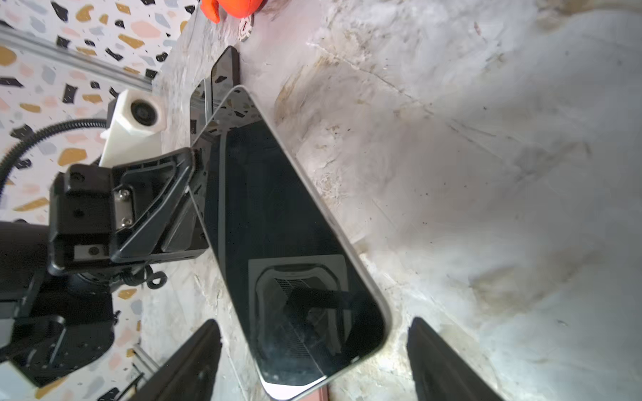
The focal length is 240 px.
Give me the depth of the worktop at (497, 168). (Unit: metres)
roughly 0.140 metres
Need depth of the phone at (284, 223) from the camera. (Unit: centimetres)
roughly 11.2 centimetres
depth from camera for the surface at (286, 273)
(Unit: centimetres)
roughly 11.0 centimetres
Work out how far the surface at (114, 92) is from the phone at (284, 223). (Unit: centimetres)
roughly 89.4 centimetres
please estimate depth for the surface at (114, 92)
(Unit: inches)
roughly 27.4 inches
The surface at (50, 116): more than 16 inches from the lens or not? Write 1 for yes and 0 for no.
1
